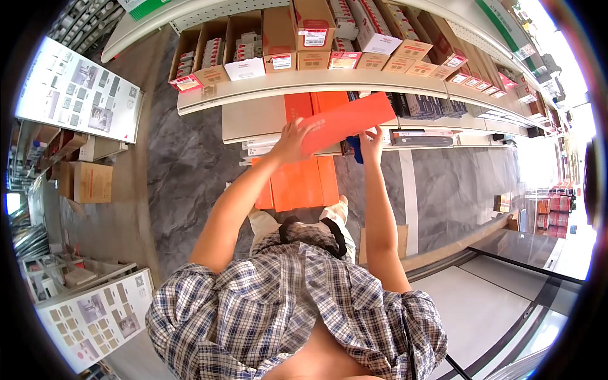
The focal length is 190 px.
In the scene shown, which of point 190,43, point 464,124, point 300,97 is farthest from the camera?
point 464,124

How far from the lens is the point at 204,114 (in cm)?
143.0

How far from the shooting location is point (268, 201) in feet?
3.846

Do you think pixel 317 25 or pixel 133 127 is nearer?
pixel 317 25

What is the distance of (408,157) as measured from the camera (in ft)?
4.855

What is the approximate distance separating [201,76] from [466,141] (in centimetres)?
213.2

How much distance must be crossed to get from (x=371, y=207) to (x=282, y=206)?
846mm

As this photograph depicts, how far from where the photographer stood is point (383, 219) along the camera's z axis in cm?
42.3

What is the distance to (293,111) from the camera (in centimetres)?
70.5

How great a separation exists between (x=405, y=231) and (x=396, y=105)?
3.655 feet

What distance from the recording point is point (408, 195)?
4.861 feet

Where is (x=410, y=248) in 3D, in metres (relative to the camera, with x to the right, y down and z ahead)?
(0.957, 0.588, 1.472)

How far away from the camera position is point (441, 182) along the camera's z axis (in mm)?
1511

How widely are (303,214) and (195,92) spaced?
3.798 ft

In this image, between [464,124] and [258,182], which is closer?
[258,182]

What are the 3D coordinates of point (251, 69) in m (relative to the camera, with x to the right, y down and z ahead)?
(-0.136, -0.294, 0.429)

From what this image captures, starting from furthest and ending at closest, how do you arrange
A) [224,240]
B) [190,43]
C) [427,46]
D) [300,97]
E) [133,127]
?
[133,127] → [300,97] → [190,43] → [427,46] → [224,240]

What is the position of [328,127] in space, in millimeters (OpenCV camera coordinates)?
(72, -162, 549)

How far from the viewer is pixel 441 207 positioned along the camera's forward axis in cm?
151.8

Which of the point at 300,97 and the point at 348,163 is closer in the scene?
the point at 300,97

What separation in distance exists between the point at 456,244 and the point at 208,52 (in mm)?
2326

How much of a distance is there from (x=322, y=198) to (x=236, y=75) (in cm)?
94.3

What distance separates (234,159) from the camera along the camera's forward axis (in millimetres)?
1412
